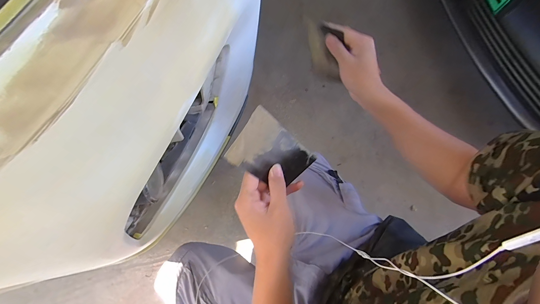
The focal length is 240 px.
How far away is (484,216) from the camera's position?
0.938 feet

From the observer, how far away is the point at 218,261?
0.538 metres

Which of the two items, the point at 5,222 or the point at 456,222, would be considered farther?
the point at 456,222

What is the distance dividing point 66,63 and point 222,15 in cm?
21.9

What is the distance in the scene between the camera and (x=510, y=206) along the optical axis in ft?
0.857

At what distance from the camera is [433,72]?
3.400ft

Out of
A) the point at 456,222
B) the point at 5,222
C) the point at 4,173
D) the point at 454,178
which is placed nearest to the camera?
the point at 4,173

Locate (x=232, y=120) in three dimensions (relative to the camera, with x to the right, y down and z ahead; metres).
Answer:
(-0.093, -0.077, 0.606)

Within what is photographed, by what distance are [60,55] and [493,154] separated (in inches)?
20.39

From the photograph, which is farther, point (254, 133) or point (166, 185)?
point (166, 185)

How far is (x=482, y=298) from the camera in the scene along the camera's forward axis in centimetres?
20.1

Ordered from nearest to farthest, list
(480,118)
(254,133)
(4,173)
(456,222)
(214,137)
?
(4,173) < (254,133) < (214,137) < (456,222) < (480,118)

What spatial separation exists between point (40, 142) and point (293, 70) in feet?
3.023

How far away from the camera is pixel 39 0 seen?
0.171 metres

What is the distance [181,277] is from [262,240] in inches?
13.48

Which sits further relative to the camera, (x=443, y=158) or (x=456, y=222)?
(x=456, y=222)

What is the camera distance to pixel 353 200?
1.887 feet

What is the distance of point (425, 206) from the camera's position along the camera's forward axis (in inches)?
33.33

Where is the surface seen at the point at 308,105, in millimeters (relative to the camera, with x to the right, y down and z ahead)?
(153, -184, 961)

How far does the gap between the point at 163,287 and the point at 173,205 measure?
0.205 metres

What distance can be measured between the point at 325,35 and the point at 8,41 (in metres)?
0.399

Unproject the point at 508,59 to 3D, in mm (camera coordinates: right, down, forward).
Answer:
(723, -280, 735)

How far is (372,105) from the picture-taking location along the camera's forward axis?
0.429 m
